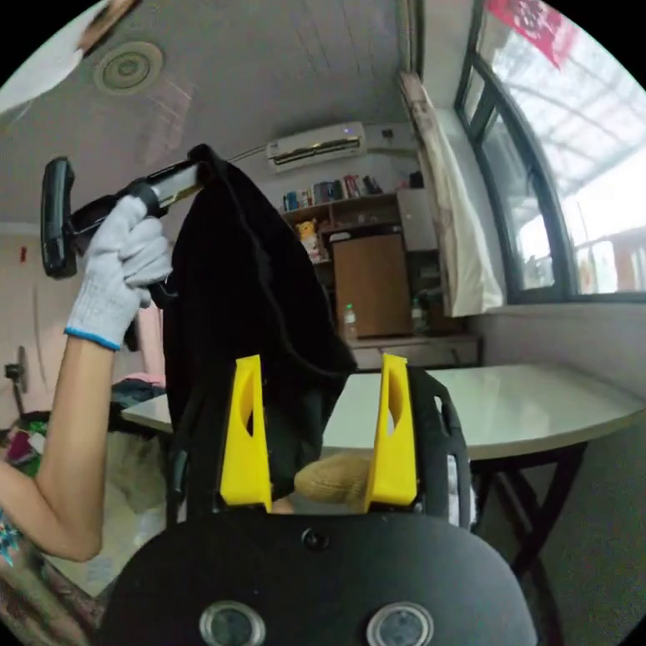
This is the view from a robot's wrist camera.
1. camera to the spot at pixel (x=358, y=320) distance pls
69.4 inches.
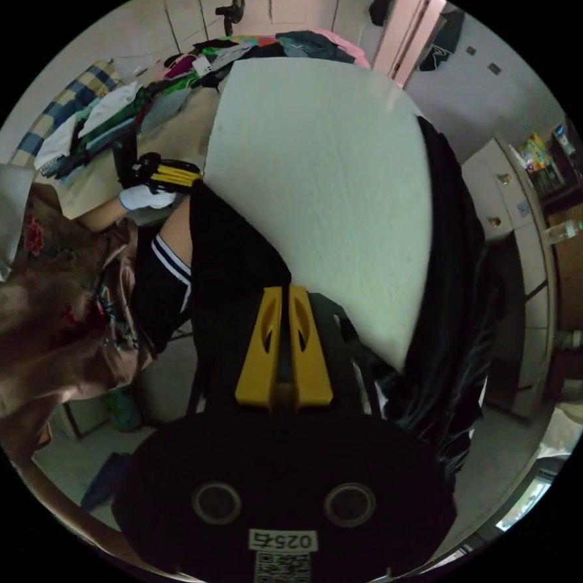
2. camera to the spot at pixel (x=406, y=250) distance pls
8.2 inches.
